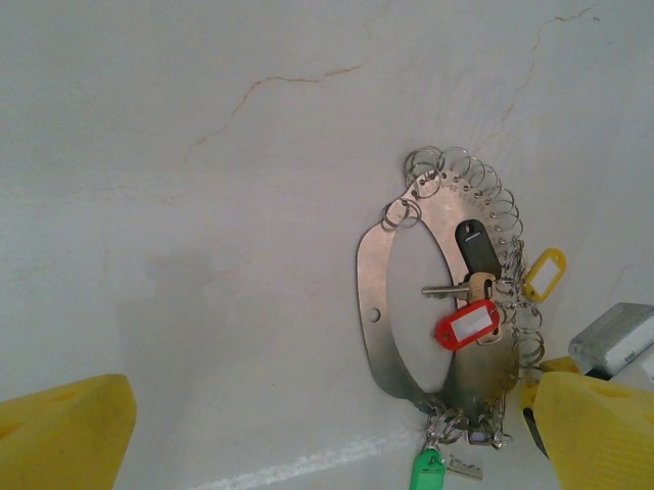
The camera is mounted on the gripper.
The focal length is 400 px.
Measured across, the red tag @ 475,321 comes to two centimetres.
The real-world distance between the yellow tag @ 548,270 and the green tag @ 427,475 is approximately seventeen centimetres.
